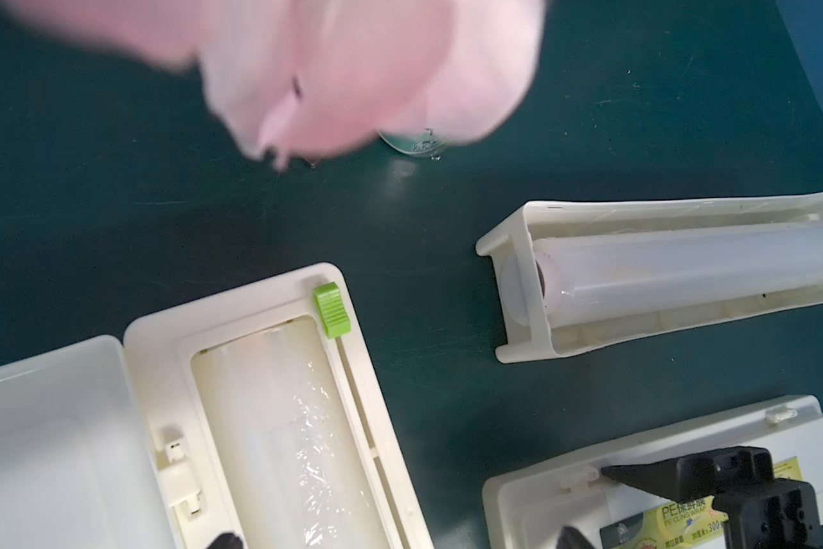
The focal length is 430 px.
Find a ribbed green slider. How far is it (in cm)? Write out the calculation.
Location: (330, 304)
Edge pixels: (323, 285), (340, 335)
Apparent size = √((340 − 323)² + (335 − 285)²) = 53 px
Real size ≈ 2.2 cm
Depth = focal length × real size ÷ apparent size = 430 × 2.2 ÷ 53 = 17.8 cm
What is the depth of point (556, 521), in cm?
26.5
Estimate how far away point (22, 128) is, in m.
0.230
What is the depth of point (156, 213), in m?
0.244
